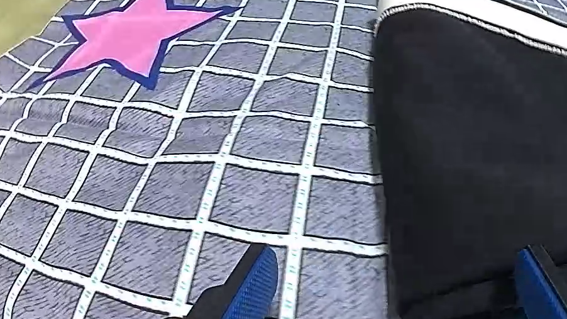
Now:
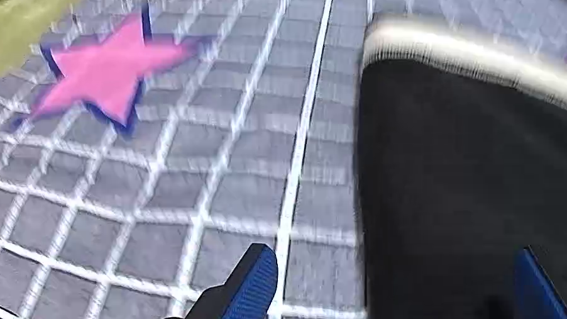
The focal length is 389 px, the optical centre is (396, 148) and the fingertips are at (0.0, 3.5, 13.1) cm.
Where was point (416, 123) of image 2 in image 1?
[433, 67]
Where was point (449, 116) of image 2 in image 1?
[464, 62]
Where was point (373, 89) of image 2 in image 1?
[389, 40]
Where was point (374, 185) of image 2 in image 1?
[391, 129]
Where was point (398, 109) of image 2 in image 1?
[414, 59]
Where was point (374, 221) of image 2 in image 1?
[391, 162]
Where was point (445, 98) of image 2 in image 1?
[461, 47]
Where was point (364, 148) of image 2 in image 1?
[383, 95]
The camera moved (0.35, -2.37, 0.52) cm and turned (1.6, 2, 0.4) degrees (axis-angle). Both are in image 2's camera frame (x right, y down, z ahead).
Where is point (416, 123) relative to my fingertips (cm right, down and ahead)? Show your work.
Match in image 1: (433, 67)
Lens distortion: small
Without the rotation = (433, 67) rotated by (-1.6, -2, -0.4) degrees = (419, 78)
Disparity in y = 78 - 123 = -45 px
Pixels from centre = 78 - 148 = -70 px
Depth = (focal length * move down - pixels from centre * move ahead) / disparity = (389 * (-2.37) - (-70) * 0.52) / (-45) = (-921.93 - (-36.4)) / (-45) = -885.53 / (-45) = 19.7 cm
Right of the camera = (x - centre x) * depth / focal length = (416 - 396) * 19.7 / 389 = 1.0 cm
Down from the camera = (y - centre y) * depth / focal length = (123 - 148) * 19.7 / 389 = -1.3 cm
Offset = (right, down, depth) - fingertips = (1.0, -1.3, 19.7) - (0.0, 3.5, 13.1) = (1.0, -4.8, 6.6) cm
Between the fingers? no
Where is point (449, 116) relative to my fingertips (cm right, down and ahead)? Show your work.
Match in image 1: (464, 62)
Lens distortion: small
Without the rotation = (464, 62) rotated by (-1.6, -2, -0.4) degrees = (449, 73)
Disparity in y = 73 - 116 = -43 px
Pixels from centre = 73 - 148 = -75 px
Depth = (focal length * move down - pixels from centre * move ahead) / disparity = (389 * (-2.37) - (-75) * 0.52) / (-43) = (-921.93 - (-39)) / (-43) = -882.93 / (-43) = 20.5 cm
Right of the camera = (x - centre x) * depth / focal length = (449 - 396) * 20.5 / 389 = 2.8 cm
Down from the camera = (y - centre y) * depth / focal length = (116 - 148) * 20.5 / 389 = -1.7 cm
Offset = (right, down, depth) - fingertips = (2.8, -1.7, 20.5) - (0.0, 3.5, 13.1) = (2.8, -5.2, 7.4) cm
Between the fingers? no
